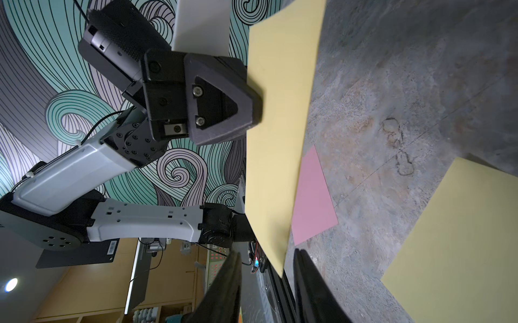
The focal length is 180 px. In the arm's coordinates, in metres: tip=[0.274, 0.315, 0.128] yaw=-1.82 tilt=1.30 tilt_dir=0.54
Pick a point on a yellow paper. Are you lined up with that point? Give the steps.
Yellow paper: at (450, 278)
Spot straight below the gripper: (418, 249)
Error right in the picture ≈ 0.015 m
Error up in the picture ≈ -0.015 m
Picture right, in the arm's axes = (cos(yaw), sin(yaw)) = (cos(-1.82), sin(-1.82)) = (-0.247, -0.969)
Picture up, in the arm's axes = (-sin(yaw), cos(yaw)) = (0.969, -0.247)
Move = error right * picture right + error up * picture up = 0.015 * (-0.247, -0.969) + (-0.015) * (0.969, -0.247) = (-0.018, -0.011) m
Target = tip + move = (0.274, 0.315) + (-0.018, -0.011) = (0.256, 0.304) m
Length of the move = sqrt((-0.018)^2 + (-0.011)^2) = 0.021 m
Lined up (within 0.02 m)? 0.021 >= 0.02, so no
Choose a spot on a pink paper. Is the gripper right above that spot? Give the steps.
Pink paper: at (313, 210)
Spot straight below the gripper: (418, 249)
Error right in the picture ≈ -0.132 m
Error up in the picture ≈ 0.030 m
Picture right, in the arm's axes = (cos(yaw), sin(yaw)) = (cos(-1.82), sin(-1.82)) = (-0.247, -0.969)
Picture up, in the arm's axes = (-sin(yaw), cos(yaw)) = (0.969, -0.247)
Move = error right * picture right + error up * picture up = -0.132 * (-0.247, -0.969) + 0.030 * (0.969, -0.247) = (0.062, 0.120) m
Target = tip + move = (0.274, 0.315) + (0.062, 0.120) = (0.336, 0.435) m
Length of the move = sqrt(0.062^2 + 0.120^2) = 0.135 m
Lined up (within 0.02 m)? 0.135 >= 0.02, so no
